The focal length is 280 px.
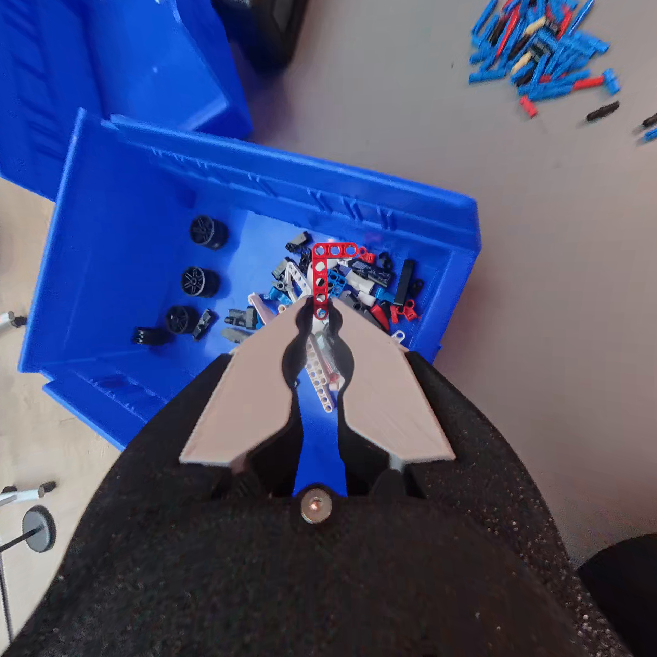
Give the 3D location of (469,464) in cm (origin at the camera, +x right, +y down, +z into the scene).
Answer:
(3.2, 3.1, 6.3)

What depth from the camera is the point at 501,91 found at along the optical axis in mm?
205

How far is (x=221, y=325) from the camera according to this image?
28.6 cm

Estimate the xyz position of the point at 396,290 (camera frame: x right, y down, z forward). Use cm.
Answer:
(5.3, -3.0, 21.4)

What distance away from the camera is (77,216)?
221mm

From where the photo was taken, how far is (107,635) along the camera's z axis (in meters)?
0.038

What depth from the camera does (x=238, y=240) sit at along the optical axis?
0.278m

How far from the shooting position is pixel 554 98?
0.194 meters

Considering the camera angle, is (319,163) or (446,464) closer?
(446,464)

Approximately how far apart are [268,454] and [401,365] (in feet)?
0.162

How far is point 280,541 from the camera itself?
0.154ft

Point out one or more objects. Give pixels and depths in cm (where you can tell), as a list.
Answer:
- red L-shaped beam [321, 277]
- big blue bin [117, 256]: 25.5 cm
- grey table [533, 248]: 19.9 cm

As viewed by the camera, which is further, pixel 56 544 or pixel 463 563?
pixel 56 544

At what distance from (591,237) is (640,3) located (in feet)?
0.496

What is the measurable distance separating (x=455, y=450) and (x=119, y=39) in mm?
537

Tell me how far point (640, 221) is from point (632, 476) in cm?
16.8

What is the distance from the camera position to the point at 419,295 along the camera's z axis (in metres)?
0.219

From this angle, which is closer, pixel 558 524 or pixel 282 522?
pixel 282 522
